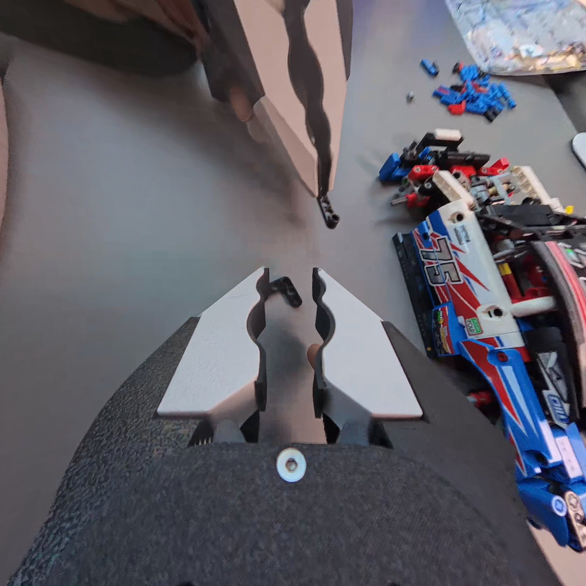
Tell me how far into the scene point 324,69 sits, measured from the camera. [mm]
144 mm
Point 51,179 is how far from the camera? [mm]
167 mm
Point 194,97 vs point 162,388, which is nearer the lens?
point 162,388
What is the depth value of point 504,400? [mm]
127 mm
In this picture, how far from the camera is point 523,458? [mm]
122 mm
What's the depth of point 479,323 in this frame? [mm]
147 mm
